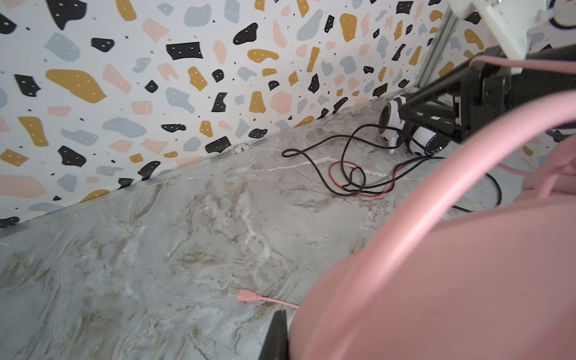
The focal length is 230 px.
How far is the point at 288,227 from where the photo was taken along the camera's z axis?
0.422m

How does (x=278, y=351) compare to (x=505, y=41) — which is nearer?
(x=278, y=351)

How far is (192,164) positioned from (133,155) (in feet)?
0.358

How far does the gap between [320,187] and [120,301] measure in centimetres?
38.0

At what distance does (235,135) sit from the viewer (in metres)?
0.555

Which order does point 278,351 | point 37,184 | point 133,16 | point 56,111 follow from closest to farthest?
point 278,351 → point 133,16 → point 56,111 → point 37,184

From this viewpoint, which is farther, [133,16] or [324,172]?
[324,172]

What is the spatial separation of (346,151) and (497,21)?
36.4cm

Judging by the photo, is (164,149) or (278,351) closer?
(278,351)

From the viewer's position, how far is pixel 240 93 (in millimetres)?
495

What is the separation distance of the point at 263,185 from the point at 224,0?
0.972 feet

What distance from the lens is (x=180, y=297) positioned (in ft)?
1.145

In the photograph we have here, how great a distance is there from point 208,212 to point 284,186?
0.156 meters

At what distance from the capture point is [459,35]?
0.631 meters

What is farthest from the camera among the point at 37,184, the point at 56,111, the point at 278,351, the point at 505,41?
the point at 37,184

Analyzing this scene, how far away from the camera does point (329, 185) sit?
18.95 inches

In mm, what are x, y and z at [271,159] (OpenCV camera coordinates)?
(-35, -40, 525)

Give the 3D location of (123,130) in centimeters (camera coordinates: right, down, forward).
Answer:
(-29.3, -8.1, 43.0)

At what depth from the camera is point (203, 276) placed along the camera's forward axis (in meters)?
0.369

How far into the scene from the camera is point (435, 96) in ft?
0.769

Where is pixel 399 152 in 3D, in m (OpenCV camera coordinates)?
(0.270, -0.060, 0.543)

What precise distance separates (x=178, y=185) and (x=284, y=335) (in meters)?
0.462

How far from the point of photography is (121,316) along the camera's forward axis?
1.096ft
